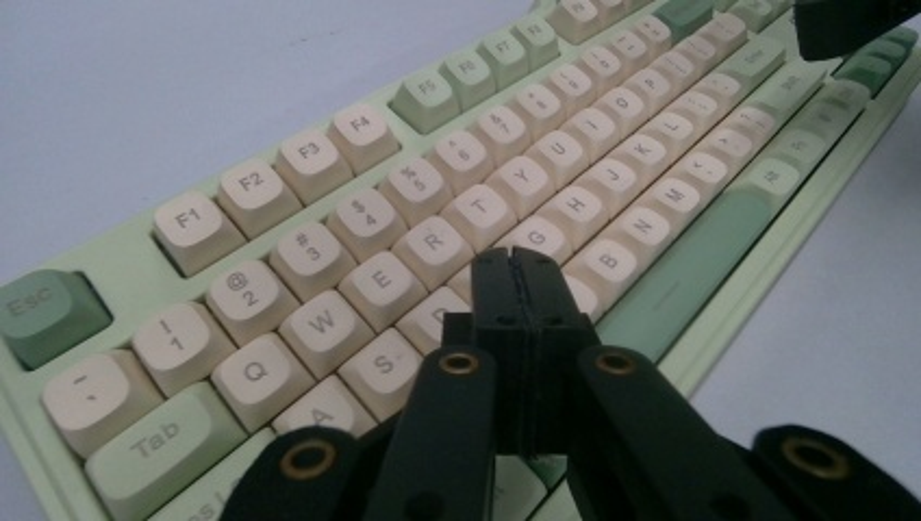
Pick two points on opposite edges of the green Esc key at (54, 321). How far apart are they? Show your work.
Real span ≈ 2.0 cm
Endpoints: (27, 276), (71, 349)
Span in the image = √((71 - 27)² + (349 - 276)²) = 85 px
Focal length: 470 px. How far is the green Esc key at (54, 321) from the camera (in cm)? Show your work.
Depth = focal length × real span / span in the image = 470 × 2.0 / 85 = 11.1 cm
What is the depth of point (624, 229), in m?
0.144
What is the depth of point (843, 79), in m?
0.203
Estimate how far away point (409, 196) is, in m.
0.139
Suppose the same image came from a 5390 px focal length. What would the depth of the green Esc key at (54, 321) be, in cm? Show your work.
Depth = focal length × real span / span in the image = 5390 × 2.0 / 85 = 126.8 cm
